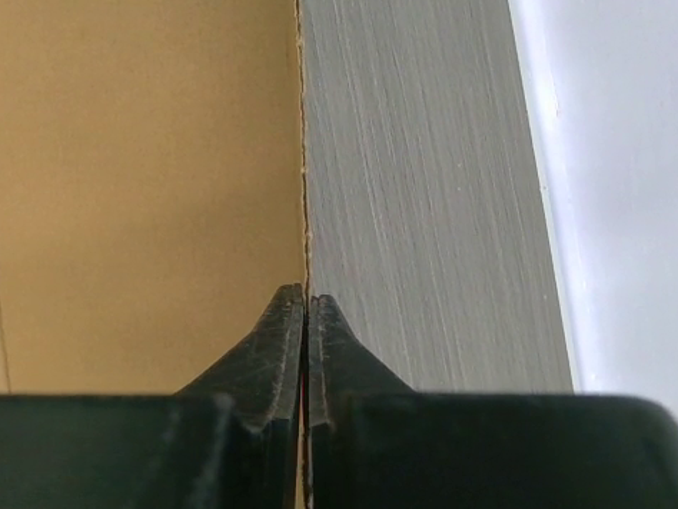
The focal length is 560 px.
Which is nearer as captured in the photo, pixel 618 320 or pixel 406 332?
pixel 406 332

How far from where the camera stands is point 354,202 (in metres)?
0.424

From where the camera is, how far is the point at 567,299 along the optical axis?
1.854 ft

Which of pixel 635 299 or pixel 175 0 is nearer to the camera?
pixel 175 0

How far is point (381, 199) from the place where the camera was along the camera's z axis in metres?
0.439

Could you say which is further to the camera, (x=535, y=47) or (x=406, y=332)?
(x=535, y=47)

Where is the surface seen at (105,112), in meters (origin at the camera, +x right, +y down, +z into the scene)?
(-0.105, -0.064, 0.245)

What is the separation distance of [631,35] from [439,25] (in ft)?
0.563

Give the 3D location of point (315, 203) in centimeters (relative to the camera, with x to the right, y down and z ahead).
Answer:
(-1.7, -3.7, 40.5)

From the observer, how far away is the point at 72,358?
0.842 feet

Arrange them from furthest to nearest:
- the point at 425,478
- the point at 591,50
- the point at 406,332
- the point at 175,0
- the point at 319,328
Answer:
the point at 591,50, the point at 406,332, the point at 175,0, the point at 319,328, the point at 425,478

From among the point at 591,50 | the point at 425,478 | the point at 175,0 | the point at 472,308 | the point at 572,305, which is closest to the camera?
the point at 425,478

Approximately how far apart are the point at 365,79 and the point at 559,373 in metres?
0.334

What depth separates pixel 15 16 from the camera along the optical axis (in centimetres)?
24.5

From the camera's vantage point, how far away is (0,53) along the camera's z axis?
0.249 m

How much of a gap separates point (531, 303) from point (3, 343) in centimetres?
43.2

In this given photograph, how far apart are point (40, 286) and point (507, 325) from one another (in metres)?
0.387

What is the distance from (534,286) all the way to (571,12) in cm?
26.7

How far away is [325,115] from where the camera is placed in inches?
16.34

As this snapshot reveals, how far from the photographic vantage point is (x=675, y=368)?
517 millimetres

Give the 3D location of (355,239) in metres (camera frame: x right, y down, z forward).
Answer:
(0.012, -0.012, 0.423)

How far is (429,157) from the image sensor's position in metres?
0.470

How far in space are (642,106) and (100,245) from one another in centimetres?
47.2
